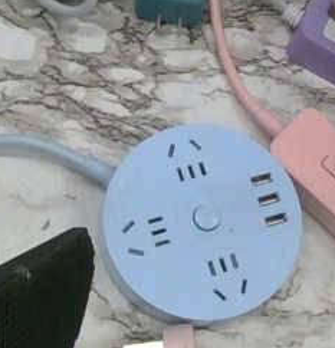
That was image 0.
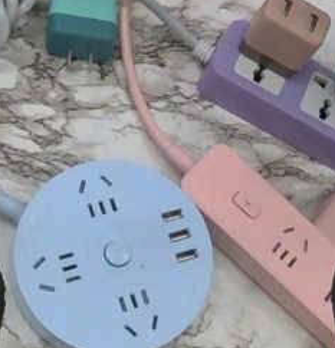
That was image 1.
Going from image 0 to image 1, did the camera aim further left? No.
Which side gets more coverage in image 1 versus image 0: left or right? Right.
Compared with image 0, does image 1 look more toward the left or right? Right.
